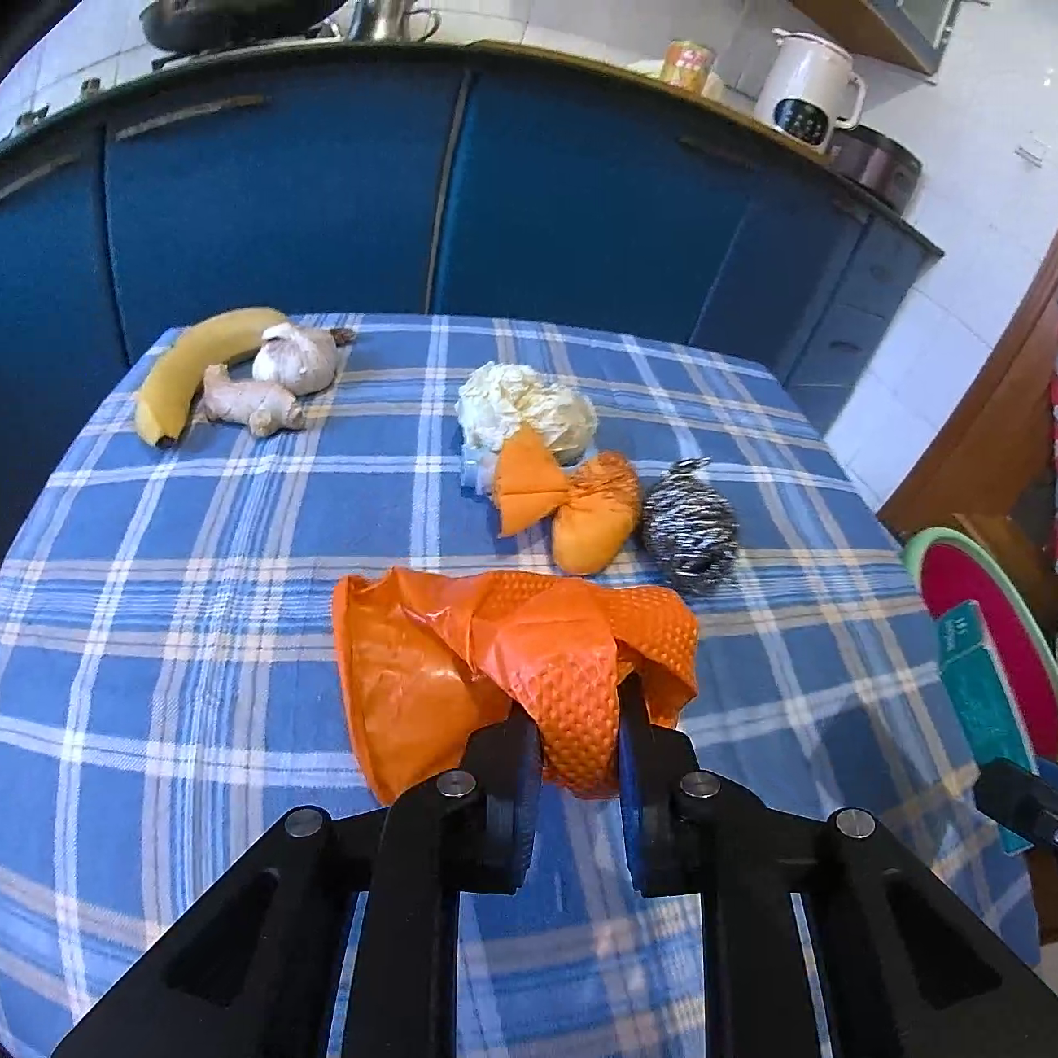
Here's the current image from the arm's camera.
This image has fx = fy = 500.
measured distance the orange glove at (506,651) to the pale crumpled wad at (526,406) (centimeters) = 15.5
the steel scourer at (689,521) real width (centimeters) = 4.4
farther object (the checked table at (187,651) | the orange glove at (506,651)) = checked table
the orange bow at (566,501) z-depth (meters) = 0.218
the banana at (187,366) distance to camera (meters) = 0.215
